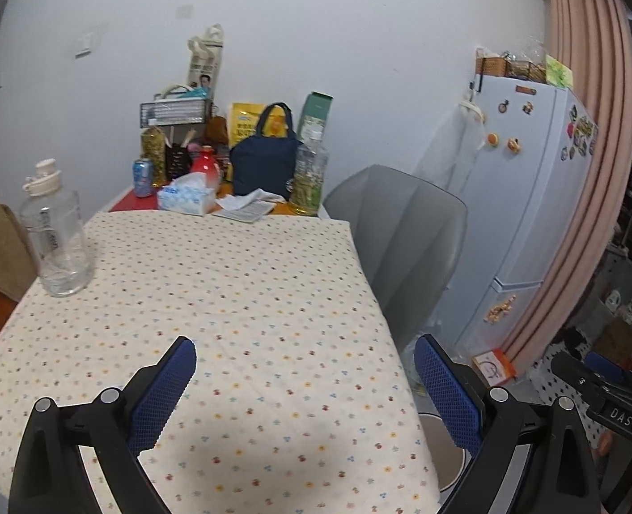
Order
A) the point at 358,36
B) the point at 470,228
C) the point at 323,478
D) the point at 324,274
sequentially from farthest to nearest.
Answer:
the point at 470,228 > the point at 358,36 > the point at 324,274 > the point at 323,478

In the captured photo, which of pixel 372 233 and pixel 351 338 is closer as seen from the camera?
pixel 351 338

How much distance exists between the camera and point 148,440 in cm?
6.1

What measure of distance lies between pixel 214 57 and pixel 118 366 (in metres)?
0.98

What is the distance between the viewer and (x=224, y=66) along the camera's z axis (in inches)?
32.84

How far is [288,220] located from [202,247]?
24.5cm

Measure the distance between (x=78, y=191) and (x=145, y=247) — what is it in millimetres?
913

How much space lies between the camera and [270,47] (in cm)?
82.9

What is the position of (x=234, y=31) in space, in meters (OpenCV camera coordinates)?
(-0.301, -0.872, 0.758)

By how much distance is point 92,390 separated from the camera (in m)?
0.23

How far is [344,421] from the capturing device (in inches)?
11.14

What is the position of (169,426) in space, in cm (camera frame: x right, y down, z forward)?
(-16.0, 18.7, 22.9)

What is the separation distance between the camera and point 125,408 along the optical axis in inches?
2.29

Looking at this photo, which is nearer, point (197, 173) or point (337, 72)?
point (197, 173)

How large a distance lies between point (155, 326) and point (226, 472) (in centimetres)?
23.2

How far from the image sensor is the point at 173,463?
0.19 metres

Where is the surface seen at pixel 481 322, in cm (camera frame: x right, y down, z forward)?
(75.7, 29.2, 106.3)

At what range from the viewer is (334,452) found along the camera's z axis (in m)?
0.25

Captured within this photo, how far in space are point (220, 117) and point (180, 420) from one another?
1.01 metres

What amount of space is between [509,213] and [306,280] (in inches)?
36.62

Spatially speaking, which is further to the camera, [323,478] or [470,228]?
[470,228]

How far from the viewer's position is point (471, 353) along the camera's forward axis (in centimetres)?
121.5

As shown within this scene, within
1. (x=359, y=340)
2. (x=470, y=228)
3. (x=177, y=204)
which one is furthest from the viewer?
(x=470, y=228)
